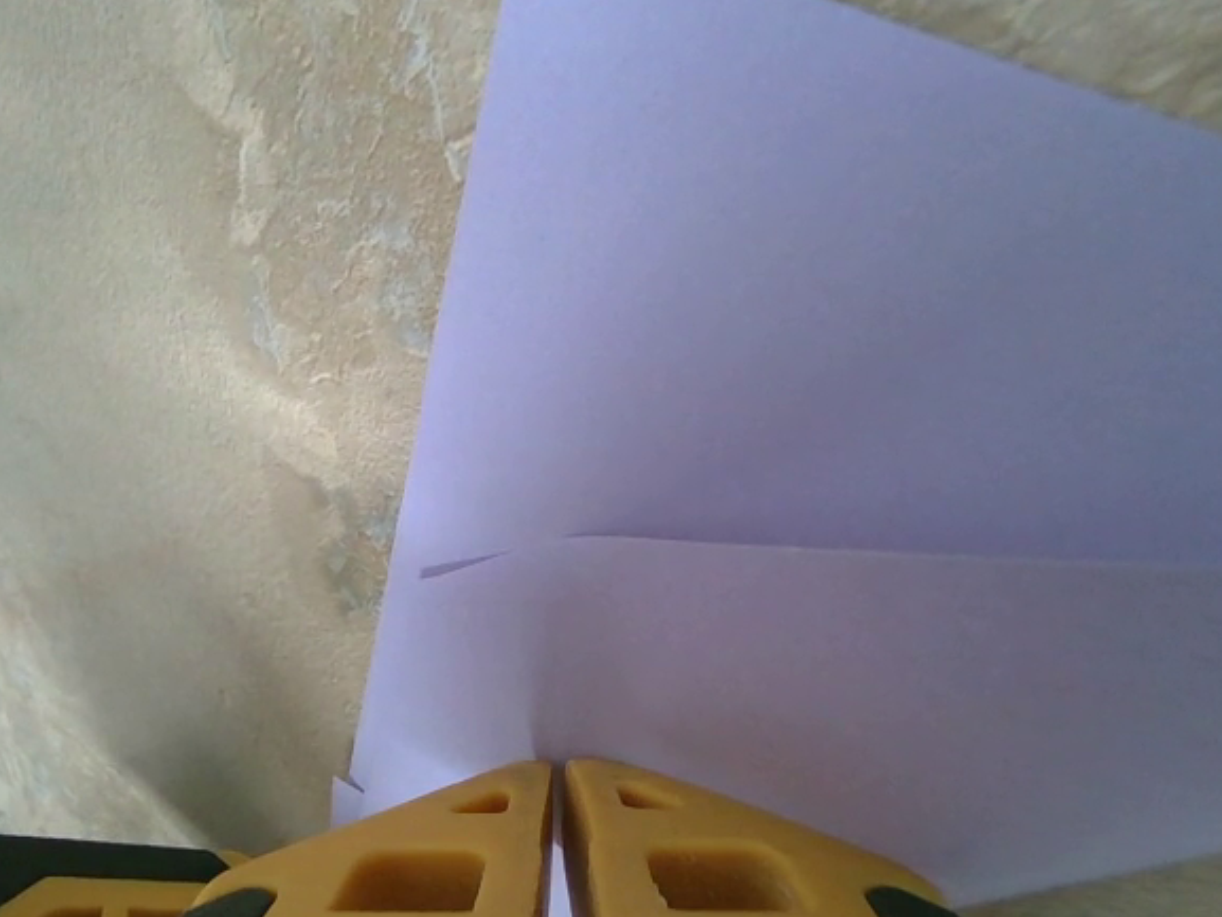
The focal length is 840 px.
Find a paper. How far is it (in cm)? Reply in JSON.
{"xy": [812, 276], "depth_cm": 5.9}
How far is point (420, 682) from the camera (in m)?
0.103
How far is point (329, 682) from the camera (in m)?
0.115
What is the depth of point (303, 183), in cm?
8.5
